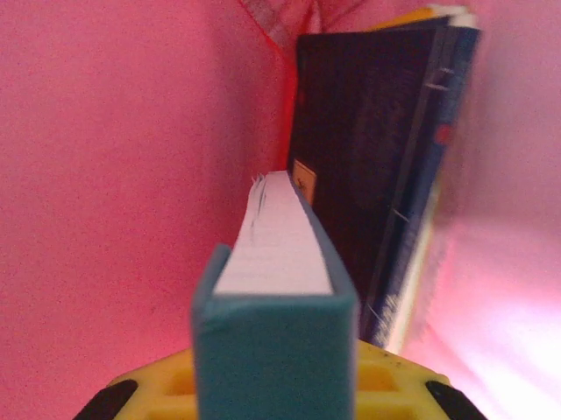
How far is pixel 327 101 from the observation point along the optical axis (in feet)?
0.61

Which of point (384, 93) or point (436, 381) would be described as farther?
point (384, 93)

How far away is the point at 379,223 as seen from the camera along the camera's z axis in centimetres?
15.0

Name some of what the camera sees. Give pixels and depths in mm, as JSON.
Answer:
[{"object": "dark book", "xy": [368, 167], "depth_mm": 156}]

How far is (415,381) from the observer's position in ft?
0.20

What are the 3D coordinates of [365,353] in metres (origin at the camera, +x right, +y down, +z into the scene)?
(0.018, 0.030, 0.073)

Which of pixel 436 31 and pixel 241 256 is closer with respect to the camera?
pixel 241 256

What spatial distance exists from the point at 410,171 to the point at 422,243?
0.03 metres

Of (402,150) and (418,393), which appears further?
(402,150)

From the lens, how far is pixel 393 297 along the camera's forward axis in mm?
150

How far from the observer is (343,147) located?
0.17m

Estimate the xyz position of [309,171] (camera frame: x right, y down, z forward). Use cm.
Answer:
(1.8, -2.6, 20.8)

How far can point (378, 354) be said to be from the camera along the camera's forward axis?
0.07m

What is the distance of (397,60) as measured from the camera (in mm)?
135

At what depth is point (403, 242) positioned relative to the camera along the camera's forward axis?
0.456 feet

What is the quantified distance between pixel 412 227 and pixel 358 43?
8.7 cm

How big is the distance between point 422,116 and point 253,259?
93 mm

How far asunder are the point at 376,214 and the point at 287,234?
3.27 inches
